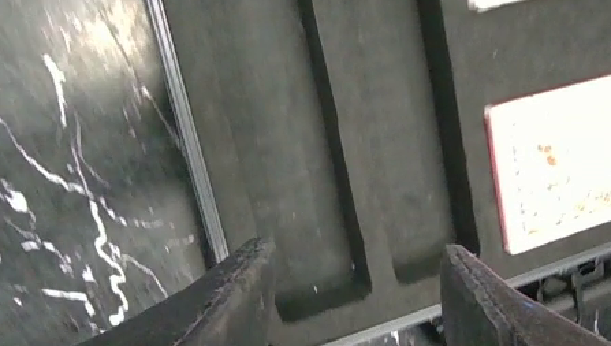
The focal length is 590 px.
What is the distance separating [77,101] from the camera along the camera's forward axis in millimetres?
256

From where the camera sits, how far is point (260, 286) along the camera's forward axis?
13.0 cm

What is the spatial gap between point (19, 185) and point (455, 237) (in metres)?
0.191

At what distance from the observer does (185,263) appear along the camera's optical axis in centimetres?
27.7

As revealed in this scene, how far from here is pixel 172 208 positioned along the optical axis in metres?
0.272

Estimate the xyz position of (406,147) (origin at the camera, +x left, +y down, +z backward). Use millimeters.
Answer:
(-45, -11, -259)

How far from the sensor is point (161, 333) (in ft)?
0.292

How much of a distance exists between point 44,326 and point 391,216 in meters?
0.159

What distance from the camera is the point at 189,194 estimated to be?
273mm

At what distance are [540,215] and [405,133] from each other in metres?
0.070

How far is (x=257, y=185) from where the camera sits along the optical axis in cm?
24.8

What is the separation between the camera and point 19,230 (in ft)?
0.847

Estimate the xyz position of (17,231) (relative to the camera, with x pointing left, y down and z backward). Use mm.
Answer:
(120, 25, -258)

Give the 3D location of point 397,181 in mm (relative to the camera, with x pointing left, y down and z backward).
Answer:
(-41, 4, -262)

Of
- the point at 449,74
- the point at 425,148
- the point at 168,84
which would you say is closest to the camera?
the point at 168,84

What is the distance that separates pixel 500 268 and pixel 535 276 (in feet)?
0.064

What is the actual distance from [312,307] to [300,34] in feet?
0.368

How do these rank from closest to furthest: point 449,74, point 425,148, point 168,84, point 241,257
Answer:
point 241,257 < point 168,84 < point 449,74 < point 425,148

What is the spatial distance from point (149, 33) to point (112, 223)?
0.274ft

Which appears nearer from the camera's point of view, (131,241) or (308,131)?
(308,131)

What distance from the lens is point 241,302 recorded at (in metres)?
0.111

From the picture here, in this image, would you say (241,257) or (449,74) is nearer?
(241,257)

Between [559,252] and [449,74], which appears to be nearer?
[449,74]
